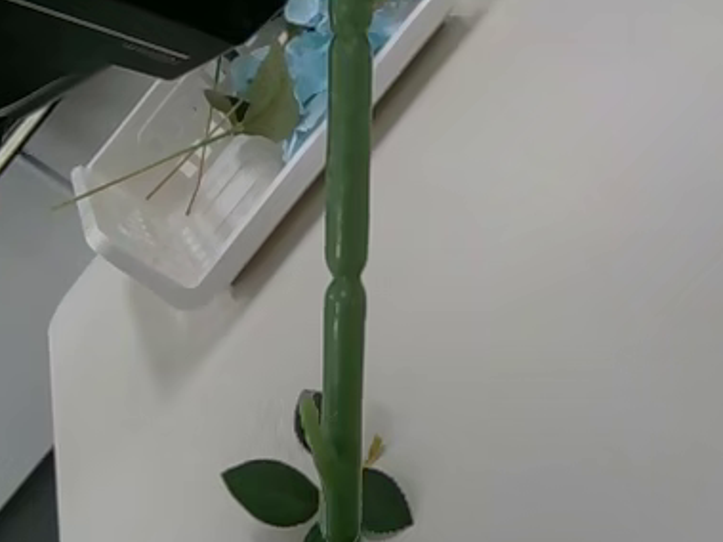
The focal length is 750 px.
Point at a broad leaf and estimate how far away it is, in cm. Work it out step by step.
Position in the image: (271, 493)
Edge pixels: (247, 464), (305, 522)
Span in the image = √((305 - 247)² + (522 - 464)²) = 82 px
True span ≈ 4.5 cm
Depth = focal length · true span / span in the image = 750 · 4.5 / 82 = 41.2 cm
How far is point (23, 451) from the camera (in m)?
2.56
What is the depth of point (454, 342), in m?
0.40
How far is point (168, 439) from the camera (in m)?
0.56
